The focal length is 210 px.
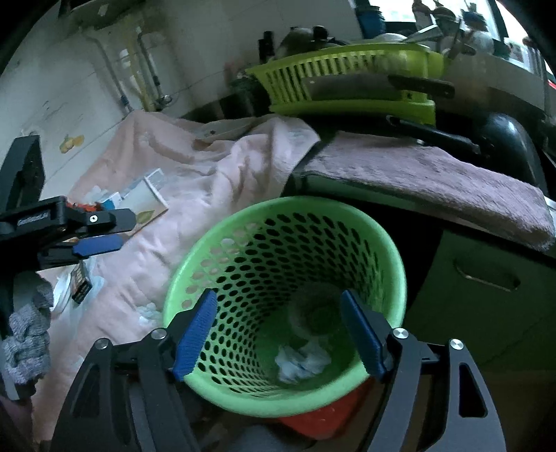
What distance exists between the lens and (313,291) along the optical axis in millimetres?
382

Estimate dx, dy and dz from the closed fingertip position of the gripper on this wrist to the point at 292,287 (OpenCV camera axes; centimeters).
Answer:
(2.9, 6.3, 28.1)

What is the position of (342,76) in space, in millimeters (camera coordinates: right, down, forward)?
(124, -304, 310)

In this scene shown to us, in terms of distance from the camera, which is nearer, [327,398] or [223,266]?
[327,398]

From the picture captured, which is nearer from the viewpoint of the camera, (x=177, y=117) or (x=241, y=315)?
(x=241, y=315)

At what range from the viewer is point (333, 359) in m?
0.298

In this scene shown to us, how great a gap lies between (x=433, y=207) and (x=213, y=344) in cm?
32.7

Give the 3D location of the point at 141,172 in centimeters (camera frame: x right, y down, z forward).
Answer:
(-40.2, -18.9, 52.3)

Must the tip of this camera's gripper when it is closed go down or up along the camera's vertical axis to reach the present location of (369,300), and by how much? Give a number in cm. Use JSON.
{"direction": "down", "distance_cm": 4.6}

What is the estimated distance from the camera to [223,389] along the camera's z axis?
0.149 m

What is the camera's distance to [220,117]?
2.255 feet

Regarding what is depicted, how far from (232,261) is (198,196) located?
11.4cm

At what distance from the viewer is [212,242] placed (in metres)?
0.300

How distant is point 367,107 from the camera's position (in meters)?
0.340

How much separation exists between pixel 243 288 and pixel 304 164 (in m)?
0.231

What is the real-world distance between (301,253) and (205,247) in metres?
0.154

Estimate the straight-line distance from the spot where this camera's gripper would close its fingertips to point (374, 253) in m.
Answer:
0.144

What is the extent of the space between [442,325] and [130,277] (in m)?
0.518

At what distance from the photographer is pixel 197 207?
0.989 ft

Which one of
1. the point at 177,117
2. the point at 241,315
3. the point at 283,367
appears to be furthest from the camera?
the point at 177,117

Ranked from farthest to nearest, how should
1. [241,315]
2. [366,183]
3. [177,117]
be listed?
[177,117] > [241,315] > [366,183]

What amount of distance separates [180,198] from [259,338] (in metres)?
0.300

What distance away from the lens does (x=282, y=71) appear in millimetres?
381

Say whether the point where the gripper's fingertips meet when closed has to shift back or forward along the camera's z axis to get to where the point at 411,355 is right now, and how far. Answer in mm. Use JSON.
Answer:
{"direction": "back", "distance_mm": 74}

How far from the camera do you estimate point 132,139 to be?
51.9 centimetres

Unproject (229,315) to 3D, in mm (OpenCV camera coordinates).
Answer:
(-79, 131, 329)

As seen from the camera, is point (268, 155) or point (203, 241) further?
point (268, 155)
